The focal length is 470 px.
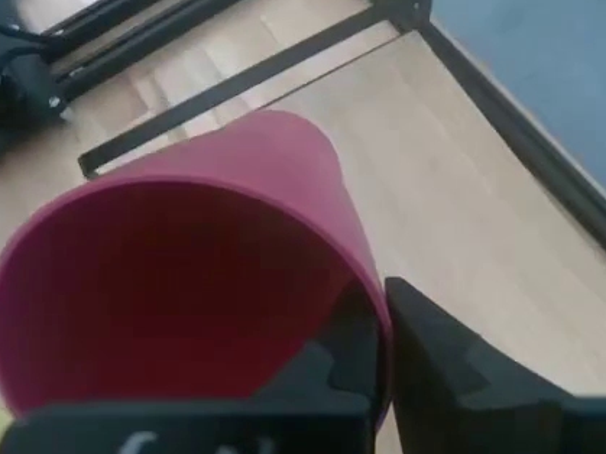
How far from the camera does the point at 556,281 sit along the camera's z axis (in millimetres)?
220

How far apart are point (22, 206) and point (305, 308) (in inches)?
15.73

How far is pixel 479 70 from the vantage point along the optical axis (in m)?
0.419

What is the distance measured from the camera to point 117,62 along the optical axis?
1.588 ft

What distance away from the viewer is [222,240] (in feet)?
0.523

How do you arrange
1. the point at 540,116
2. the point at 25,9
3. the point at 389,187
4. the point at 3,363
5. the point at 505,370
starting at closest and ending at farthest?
the point at 505,370 → the point at 3,363 → the point at 389,187 → the point at 25,9 → the point at 540,116

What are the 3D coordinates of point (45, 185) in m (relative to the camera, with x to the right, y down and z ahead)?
(-0.243, -0.039, 0.456)

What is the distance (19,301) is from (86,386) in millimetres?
27

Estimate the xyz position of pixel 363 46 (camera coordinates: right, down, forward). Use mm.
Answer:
(36, -106, 275)

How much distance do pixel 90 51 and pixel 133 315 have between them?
1.451 feet

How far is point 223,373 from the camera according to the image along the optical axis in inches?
5.50

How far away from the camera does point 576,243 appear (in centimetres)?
22.4

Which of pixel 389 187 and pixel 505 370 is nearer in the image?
pixel 505 370

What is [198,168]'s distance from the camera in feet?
0.279

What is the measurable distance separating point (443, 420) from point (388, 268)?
0.587 feet

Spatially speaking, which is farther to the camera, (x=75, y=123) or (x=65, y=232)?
(x=75, y=123)

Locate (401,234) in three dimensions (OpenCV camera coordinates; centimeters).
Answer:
(5.1, 0.4, 24.1)

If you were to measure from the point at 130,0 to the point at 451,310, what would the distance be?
457 millimetres

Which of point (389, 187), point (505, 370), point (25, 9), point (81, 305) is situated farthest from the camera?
point (25, 9)

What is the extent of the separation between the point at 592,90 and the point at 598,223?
1.247 meters

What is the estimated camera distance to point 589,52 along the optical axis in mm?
1384

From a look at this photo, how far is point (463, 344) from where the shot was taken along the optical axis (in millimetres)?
70

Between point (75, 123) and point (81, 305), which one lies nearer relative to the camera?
point (81, 305)
